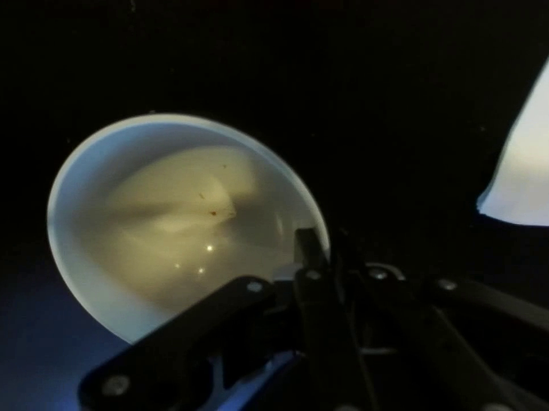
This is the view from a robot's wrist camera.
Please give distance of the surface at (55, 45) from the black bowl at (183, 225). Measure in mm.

Around 110 mm.

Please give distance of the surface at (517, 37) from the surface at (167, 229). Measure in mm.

Around 184 mm.

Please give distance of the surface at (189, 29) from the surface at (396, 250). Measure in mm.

Around 163 mm.

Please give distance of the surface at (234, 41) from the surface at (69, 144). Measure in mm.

Around 111 mm.

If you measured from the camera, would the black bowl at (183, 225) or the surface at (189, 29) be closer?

The surface at (189, 29) is the nearer one.

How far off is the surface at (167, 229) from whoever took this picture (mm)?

Depth: 220 mm.

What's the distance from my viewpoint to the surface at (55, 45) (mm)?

The camera is 201 mm from the surface at (55, 45).

